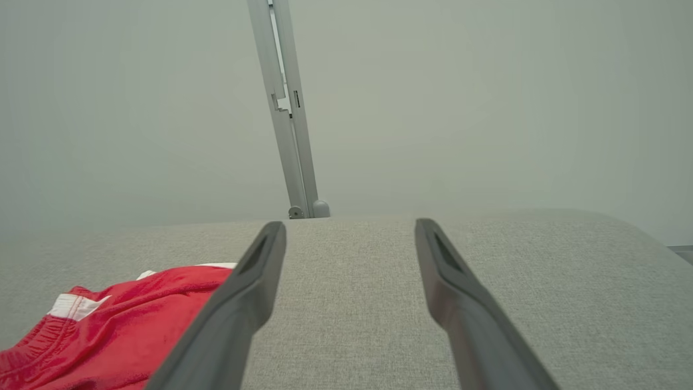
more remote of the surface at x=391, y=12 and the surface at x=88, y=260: The surface at x=391, y=12
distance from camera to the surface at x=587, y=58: 61.1 cm
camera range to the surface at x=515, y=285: 30.2 cm
